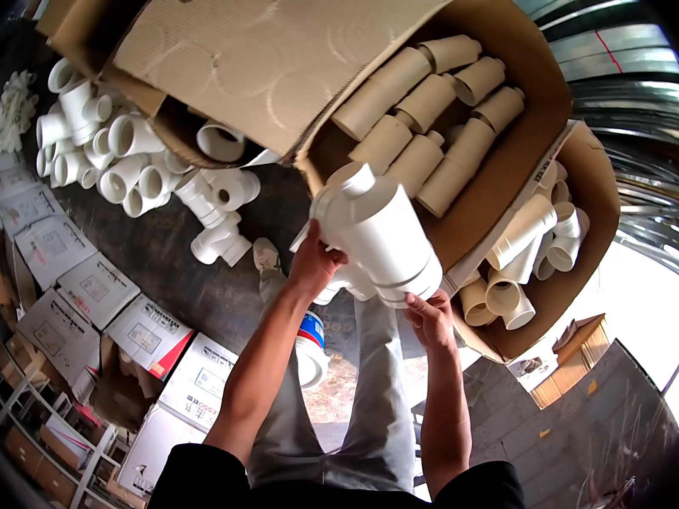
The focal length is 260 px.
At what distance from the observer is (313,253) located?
0.434 meters

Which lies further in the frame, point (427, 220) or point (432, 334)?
point (427, 220)

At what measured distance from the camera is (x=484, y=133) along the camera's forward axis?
0.639 meters

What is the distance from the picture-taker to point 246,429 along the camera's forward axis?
295 mm

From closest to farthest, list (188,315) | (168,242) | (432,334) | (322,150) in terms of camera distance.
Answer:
(432,334), (322,150), (168,242), (188,315)

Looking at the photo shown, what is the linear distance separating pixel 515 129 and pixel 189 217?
48.24 inches

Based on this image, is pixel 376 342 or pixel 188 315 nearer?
pixel 376 342

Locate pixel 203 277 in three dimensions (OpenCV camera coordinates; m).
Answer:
(-0.589, 0.100, 1.015)

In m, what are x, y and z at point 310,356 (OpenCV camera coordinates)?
(-0.099, 0.362, 0.871)

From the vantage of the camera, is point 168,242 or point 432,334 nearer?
point 432,334

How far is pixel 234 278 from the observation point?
40.13 inches

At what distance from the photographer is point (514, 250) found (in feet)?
2.049

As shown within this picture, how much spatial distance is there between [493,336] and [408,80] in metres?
0.905

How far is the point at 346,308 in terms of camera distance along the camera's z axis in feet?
3.620

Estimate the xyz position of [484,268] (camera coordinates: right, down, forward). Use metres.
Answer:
(0.554, 0.057, 0.883)

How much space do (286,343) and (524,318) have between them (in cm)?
74.7

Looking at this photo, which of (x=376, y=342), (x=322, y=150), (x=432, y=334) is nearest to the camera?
(x=432, y=334)

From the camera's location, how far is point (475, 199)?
2.220ft

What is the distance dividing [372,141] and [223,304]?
904mm

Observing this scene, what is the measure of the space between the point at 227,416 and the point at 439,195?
0.745m

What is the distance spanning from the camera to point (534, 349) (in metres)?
0.676

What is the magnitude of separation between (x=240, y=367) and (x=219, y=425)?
0.106m

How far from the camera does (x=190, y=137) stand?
1.635 feet
